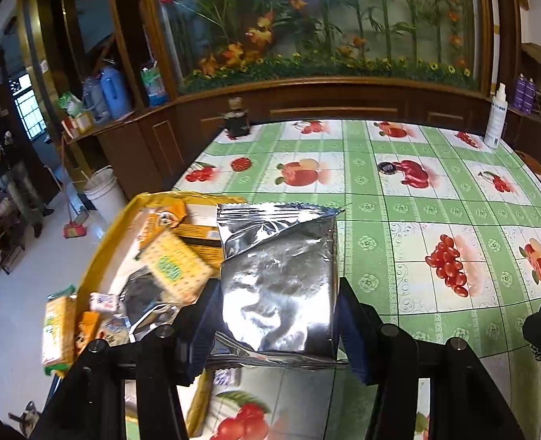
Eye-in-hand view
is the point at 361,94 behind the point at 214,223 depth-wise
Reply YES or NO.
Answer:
YES
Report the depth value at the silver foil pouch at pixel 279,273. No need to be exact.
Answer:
I'd say 11 cm.
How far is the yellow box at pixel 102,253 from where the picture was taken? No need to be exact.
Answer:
Its depth is about 27 cm.
